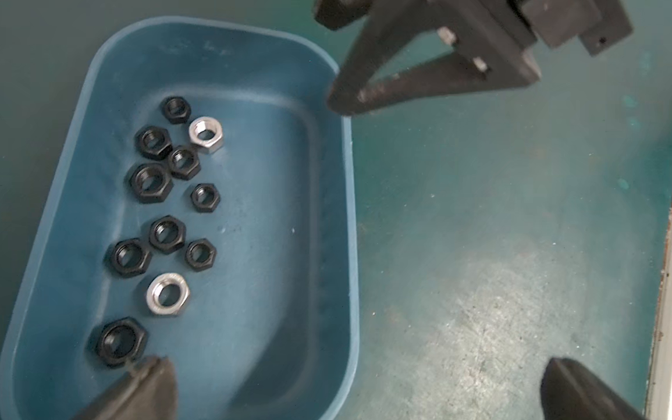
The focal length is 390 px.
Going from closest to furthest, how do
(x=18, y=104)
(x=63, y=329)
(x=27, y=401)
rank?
1. (x=27, y=401)
2. (x=63, y=329)
3. (x=18, y=104)

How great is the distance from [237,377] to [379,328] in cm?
9.7

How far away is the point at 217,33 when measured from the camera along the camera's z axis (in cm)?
26.8

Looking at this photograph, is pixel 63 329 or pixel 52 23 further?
pixel 52 23

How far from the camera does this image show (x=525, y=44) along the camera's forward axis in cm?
12.7

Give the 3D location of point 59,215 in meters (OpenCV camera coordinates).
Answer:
(-0.142, 0.001, 0.212)

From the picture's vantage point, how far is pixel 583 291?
330mm

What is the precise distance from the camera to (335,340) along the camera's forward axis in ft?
0.798

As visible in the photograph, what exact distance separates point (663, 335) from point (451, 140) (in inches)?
9.34

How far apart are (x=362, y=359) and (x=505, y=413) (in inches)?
4.28

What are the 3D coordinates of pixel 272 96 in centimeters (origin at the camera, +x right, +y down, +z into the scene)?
(-5.2, -9.0, 32.1)

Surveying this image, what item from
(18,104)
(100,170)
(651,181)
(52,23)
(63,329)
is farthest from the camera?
(651,181)

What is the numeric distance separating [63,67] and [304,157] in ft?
0.628

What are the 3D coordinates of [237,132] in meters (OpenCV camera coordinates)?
(-0.077, -0.059, 0.310)

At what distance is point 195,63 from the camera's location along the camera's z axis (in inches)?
11.48

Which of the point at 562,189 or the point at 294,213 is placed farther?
the point at 562,189

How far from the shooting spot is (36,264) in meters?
0.201

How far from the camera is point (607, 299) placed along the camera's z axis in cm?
33.2

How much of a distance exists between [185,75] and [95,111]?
0.079 m

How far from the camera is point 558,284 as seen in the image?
32.7cm

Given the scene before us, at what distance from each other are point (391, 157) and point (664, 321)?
273mm

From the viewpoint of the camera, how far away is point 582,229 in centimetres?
34.9
